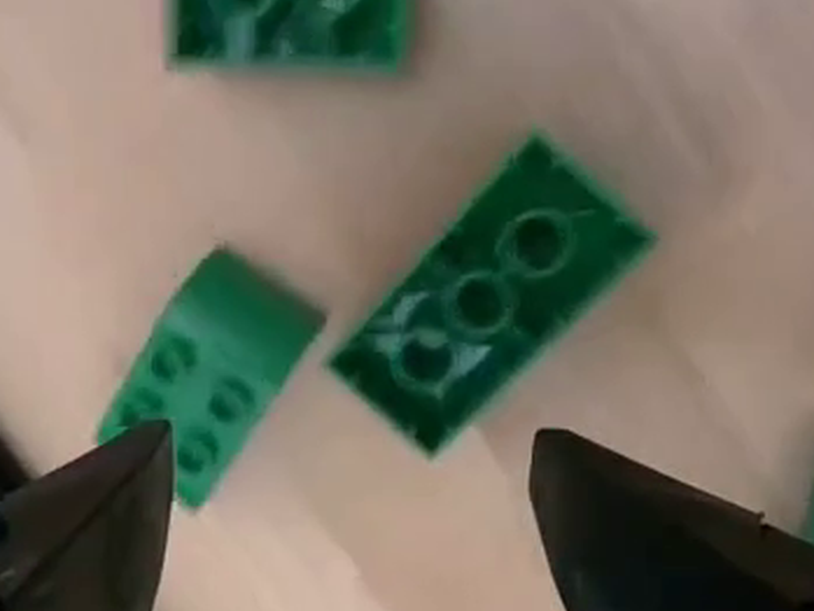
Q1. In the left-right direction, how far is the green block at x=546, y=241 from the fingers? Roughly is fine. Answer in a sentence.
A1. The lateral offset of the green block at x=546, y=241 from the gripper fingertips is 4 cm to the right.

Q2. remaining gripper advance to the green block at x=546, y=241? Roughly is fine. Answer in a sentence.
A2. The fingertips would draw level with the green block at x=546, y=241 after a forward move of 5 cm.

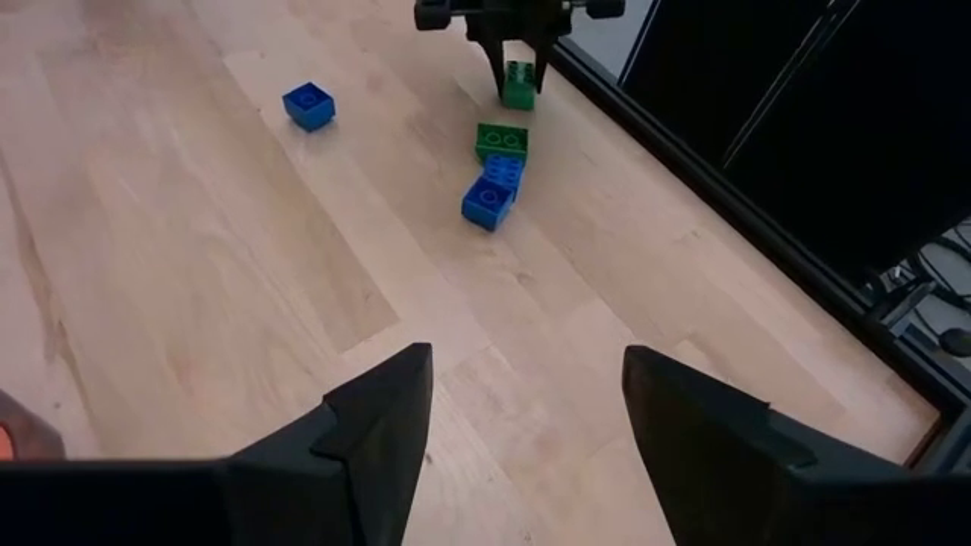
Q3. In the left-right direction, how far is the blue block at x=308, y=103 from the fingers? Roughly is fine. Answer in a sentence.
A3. The lateral offset of the blue block at x=308, y=103 from the gripper fingertips is 17 cm to the left.

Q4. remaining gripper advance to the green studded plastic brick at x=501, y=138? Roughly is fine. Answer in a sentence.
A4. The fingertips would draw level with the green studded plastic brick at x=501, y=138 after a forward move of 36 cm.

